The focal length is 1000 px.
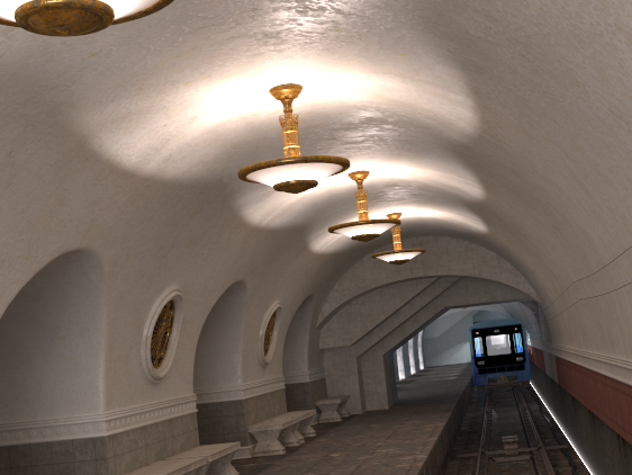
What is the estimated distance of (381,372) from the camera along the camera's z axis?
2539cm

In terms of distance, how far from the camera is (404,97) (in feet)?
29.8

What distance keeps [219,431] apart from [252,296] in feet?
7.75

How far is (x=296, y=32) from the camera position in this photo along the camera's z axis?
7.40 meters

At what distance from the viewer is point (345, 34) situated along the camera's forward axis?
289 inches

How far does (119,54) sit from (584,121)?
3.25 meters

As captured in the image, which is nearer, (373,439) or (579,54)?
(579,54)

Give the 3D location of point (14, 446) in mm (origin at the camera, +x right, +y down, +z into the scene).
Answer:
(-3338, 2309, 11077)

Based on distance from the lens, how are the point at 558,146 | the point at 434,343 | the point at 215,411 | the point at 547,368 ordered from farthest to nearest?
the point at 434,343 > the point at 547,368 > the point at 215,411 > the point at 558,146

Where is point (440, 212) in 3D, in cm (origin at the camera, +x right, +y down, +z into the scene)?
(225, -46, 1803)

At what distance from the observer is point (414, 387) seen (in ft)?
115

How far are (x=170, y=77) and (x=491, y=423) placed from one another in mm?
23286

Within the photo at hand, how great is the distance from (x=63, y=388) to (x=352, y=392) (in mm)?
14263

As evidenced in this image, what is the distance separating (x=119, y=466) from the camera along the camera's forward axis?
11151mm

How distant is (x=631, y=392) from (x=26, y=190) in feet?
20.3

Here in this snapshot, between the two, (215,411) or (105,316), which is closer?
(105,316)

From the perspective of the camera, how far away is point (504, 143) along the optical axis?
9126mm

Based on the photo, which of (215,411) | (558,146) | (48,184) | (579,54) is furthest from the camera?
(215,411)

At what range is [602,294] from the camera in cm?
1066

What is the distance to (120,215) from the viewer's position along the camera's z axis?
9921mm

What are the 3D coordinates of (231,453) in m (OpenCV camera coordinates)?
(-1.17, 2.96, 13.71)

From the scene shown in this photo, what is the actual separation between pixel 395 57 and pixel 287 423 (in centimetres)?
1047

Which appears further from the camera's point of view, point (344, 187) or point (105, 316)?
point (344, 187)
